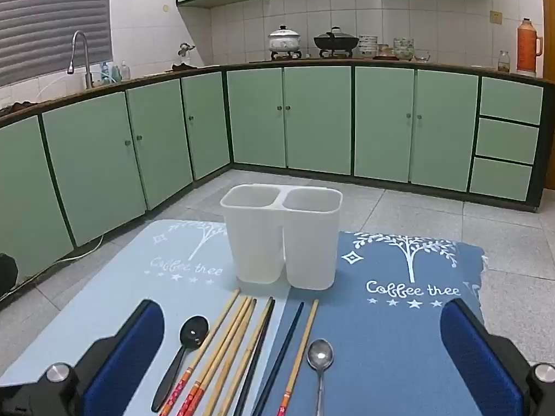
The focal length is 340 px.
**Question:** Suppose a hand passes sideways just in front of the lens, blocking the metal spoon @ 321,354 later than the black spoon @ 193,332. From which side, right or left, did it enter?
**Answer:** Left

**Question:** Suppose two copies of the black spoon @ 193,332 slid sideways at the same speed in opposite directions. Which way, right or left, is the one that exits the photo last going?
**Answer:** Right

